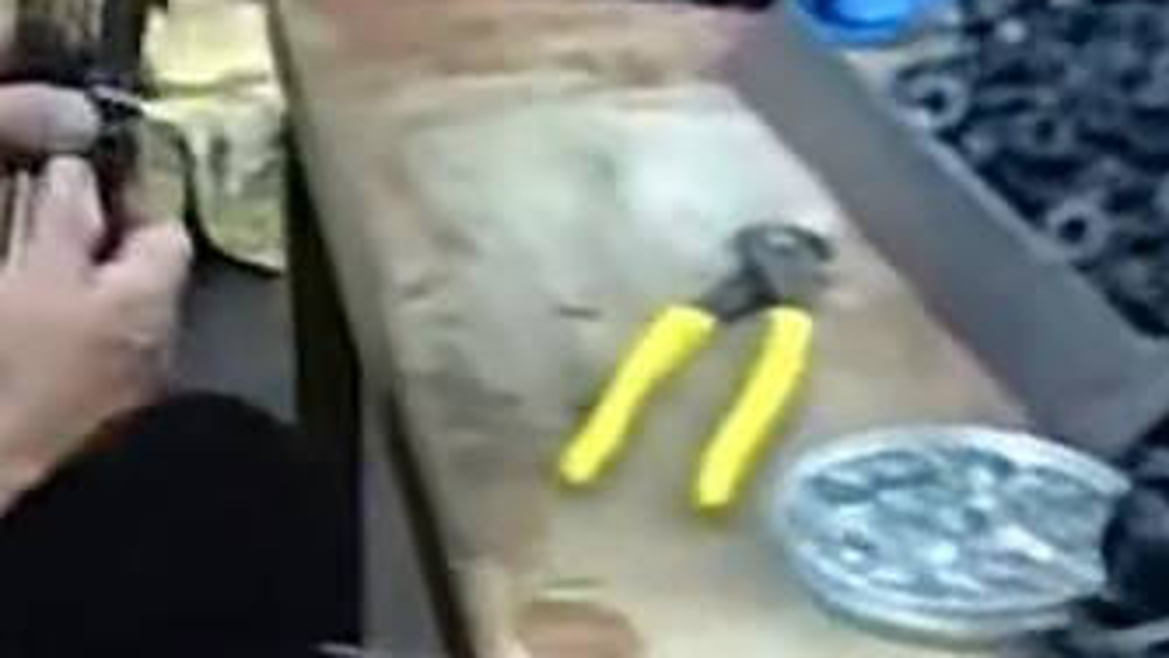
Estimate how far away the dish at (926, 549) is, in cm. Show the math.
Edges: (766, 515), (1117, 515)
True span parallel to the image plane ≈ 9.3 cm
Apparent span = 1117 - 766 = 351 px
Focal length ≈ 2660 px
Depth = focal length · true span / apparent span = 2660 · 9.3 / 351 = 70.5 cm
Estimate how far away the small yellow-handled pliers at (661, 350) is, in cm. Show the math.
Edges: (754, 223), (599, 481)
True span parallel to the image plane ≈ 8.9 cm
Apparent span = √((754 - 599)² + (481 - 223)²) = 301 px
Depth = focal length · true span / apparent span = 2660 · 8.9 / 301 = 78.7 cm
